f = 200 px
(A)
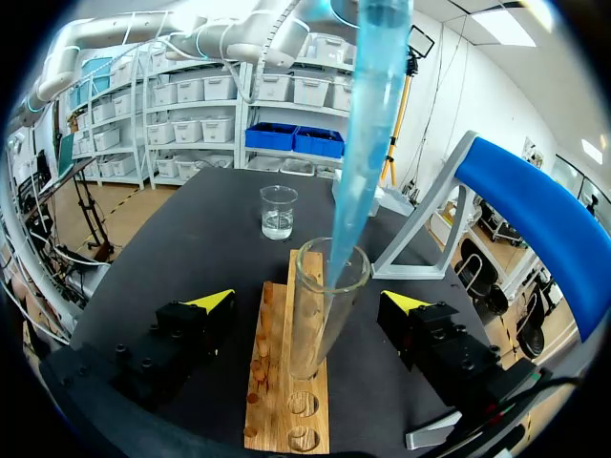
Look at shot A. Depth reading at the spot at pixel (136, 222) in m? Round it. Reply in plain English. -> From the lens, the spot at pixel (136, 222) is about 1.35 m away.
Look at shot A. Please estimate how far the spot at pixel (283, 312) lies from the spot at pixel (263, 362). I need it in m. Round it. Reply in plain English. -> Taking depth into account, the spot at pixel (283, 312) and the spot at pixel (263, 362) are 0.07 m apart.
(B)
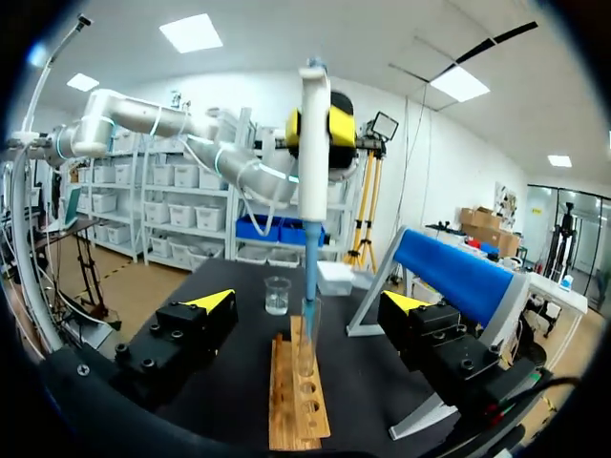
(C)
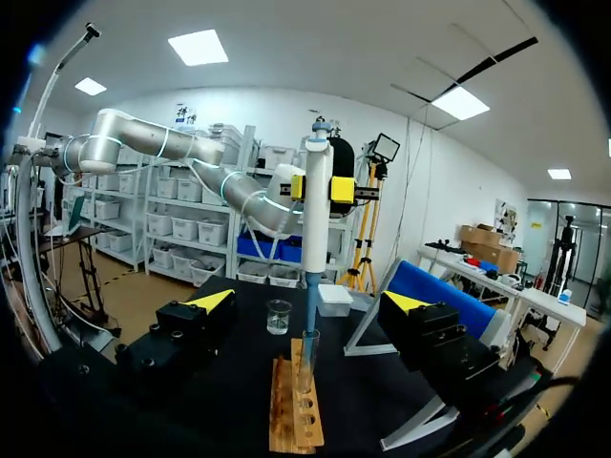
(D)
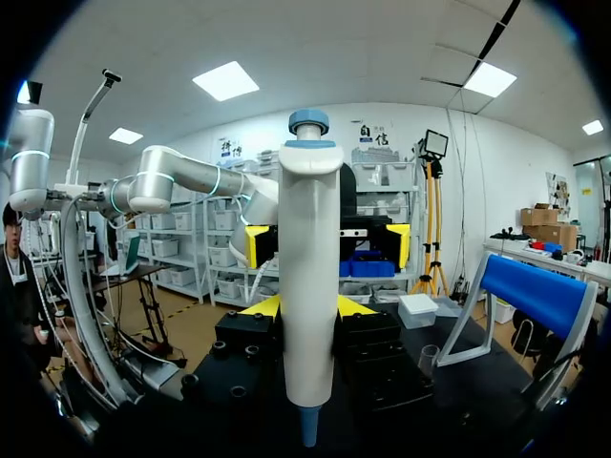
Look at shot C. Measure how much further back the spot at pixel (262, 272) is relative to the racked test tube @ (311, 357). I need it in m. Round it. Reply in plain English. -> The camera's distance to the spot at pixel (262, 272) is greater than its distance to the racked test tube @ (311, 357) by 1.93 m.
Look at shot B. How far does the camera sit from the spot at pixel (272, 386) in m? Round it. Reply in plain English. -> The spot at pixel (272, 386) is at a depth of 0.24 m.
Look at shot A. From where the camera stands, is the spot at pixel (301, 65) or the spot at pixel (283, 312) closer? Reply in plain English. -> Of the two, the spot at pixel (301, 65) and the spot at pixel (283, 312), the one nearest the camera is the spot at pixel (283, 312).
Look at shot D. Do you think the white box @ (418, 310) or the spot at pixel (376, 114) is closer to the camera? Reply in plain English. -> The white box @ (418, 310) and the spot at pixel (376, 114) differ in depth, and the closer of them is the white box @ (418, 310).
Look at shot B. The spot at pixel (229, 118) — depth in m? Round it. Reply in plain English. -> The z-distance from the camera to the spot at pixel (229, 118) is 1.77 m.
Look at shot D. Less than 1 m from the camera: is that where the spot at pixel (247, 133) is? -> no
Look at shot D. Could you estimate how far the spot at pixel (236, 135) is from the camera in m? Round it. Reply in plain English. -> The spot at pixel (236, 135) sits 2.67 m from the camera.
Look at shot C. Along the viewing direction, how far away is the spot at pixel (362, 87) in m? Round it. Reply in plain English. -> The estimated depth of the spot at pixel (362, 87) from the camera is 2.00 m.
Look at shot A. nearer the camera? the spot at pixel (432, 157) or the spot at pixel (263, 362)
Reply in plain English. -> Looking at the spot at pixel (432, 157) and the spot at pixel (263, 362), what sits nearer the lens is the spot at pixel (263, 362).
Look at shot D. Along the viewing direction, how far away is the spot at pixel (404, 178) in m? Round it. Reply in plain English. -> Measured from the camera, the spot at pixel (404, 178) is 1.73 m away.
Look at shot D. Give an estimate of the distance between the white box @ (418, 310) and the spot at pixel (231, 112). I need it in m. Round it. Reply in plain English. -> The vector from the white box @ (418, 310) to the spot at pixel (231, 112) has a length of 3.04 m.
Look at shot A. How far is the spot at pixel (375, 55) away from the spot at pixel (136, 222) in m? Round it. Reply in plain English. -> The 3D distance between the spot at pixel (375, 55) and the spot at pixel (136, 222) comes to 2.09 m.
